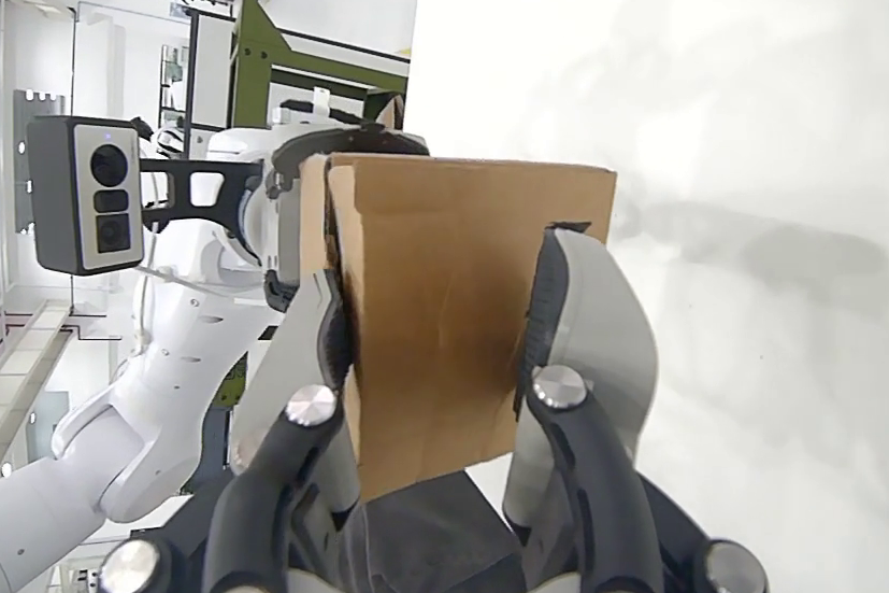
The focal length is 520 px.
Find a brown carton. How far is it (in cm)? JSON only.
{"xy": [431, 245], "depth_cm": 11.6}
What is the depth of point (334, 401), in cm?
8.8
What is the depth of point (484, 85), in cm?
44.4
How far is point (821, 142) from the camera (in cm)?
20.3
